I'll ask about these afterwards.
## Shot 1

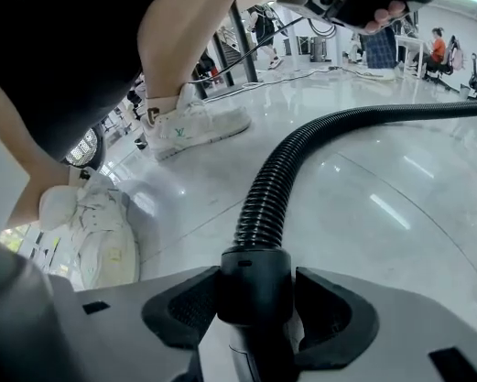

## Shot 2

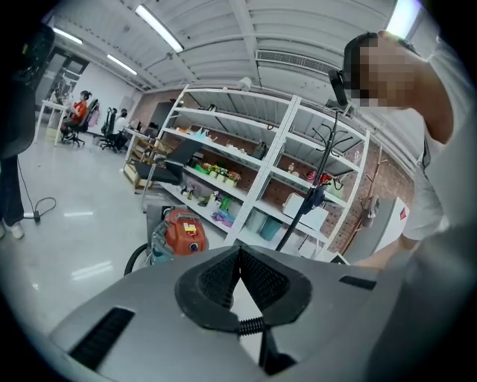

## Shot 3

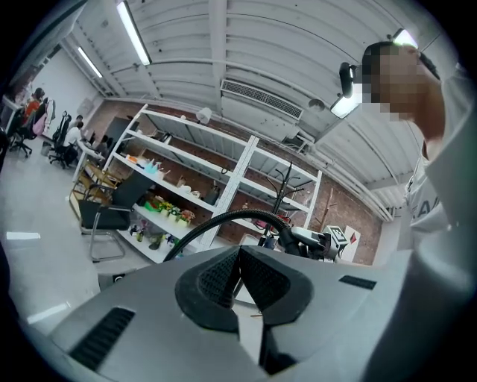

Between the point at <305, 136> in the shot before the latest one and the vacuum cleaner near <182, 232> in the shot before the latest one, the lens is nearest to the vacuum cleaner near <182, 232> in the shot before the latest one.
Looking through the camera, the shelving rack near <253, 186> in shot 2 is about 1.218 m away.
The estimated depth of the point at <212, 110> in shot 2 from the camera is 1.593 m.
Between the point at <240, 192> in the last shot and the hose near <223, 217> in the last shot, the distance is 1.584 m.
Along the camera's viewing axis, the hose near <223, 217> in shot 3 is 0.300 m out.
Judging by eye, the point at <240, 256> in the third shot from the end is 0.098 m from the camera.
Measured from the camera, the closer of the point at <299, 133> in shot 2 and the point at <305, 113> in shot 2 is the point at <305, 113> in shot 2.
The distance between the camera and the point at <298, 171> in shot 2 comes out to 1.689 m.
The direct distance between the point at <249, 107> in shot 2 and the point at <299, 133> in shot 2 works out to 0.939 m.
